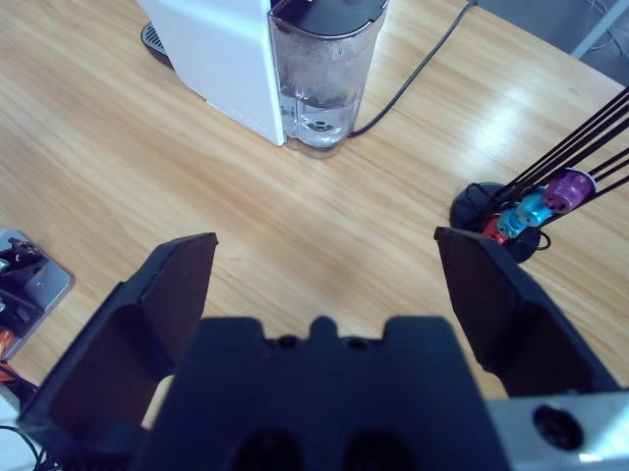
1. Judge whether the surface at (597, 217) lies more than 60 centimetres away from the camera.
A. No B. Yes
A. No
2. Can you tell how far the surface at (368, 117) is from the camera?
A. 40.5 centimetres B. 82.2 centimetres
A. 40.5 centimetres
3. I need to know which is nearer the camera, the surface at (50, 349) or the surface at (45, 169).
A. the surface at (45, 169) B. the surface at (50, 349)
B. the surface at (50, 349)
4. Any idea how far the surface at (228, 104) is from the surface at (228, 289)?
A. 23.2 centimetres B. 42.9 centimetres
A. 23.2 centimetres
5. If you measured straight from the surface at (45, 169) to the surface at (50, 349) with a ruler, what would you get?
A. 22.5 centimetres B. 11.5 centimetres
A. 22.5 centimetres
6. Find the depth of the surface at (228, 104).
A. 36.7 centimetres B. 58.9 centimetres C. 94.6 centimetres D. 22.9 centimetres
A. 36.7 centimetres
